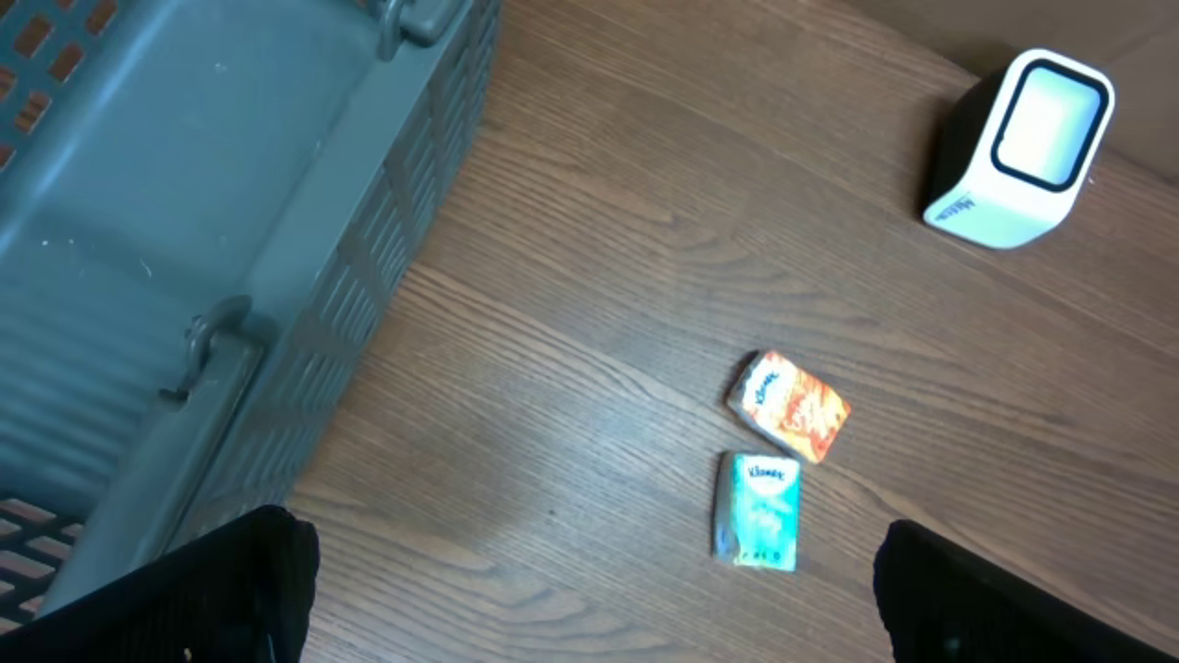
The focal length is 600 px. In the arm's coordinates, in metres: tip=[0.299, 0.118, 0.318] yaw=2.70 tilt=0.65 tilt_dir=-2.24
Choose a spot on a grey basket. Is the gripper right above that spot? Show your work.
Grey basket: pixel (240, 131)
Where the gripper would land: (506, 464)
Error right in the image ≈ -0.185 m
Error up in the image ≈ 0.216 m
Image right, in the arm's axes = (cos(yaw), sin(yaw)) = (cos(2.70), sin(2.70)) = (-0.904, 0.427)
Image up, in the arm's axes = (-sin(yaw), cos(yaw)) = (-0.427, -0.904)
Move = error right · image right + error up · image up = -0.185 · (-0.904, 0.427) + 0.216 · (-0.427, -0.904) = (0.075, -0.274) m
New position = tip + move = (0.299, 0.118) + (0.075, -0.274) = (0.374, -0.156) m
Distance to move = √(0.075² + (-0.274)²) = 0.284 m
Lined up (within 0.02 m)? 0.284 ≥ 0.02, so no
